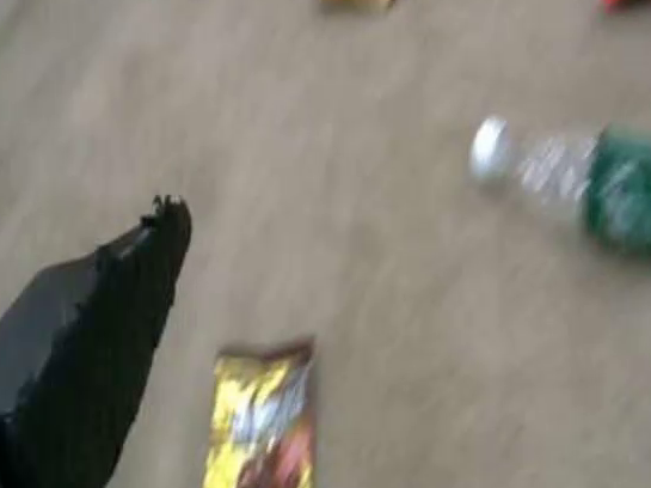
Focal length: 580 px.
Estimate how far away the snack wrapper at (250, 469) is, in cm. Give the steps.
Actual span ≈ 7.6 cm
Edges: (204, 467), (313, 472)
Apparent span = sqrt((313 - 204)^2 + (472 - 467)^2) = 109 px
Depth = focal length * actual span / apparent span = 580 * 7.6 / 109 = 40.4 cm
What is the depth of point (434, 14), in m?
0.59
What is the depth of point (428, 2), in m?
0.60
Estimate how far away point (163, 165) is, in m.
0.57
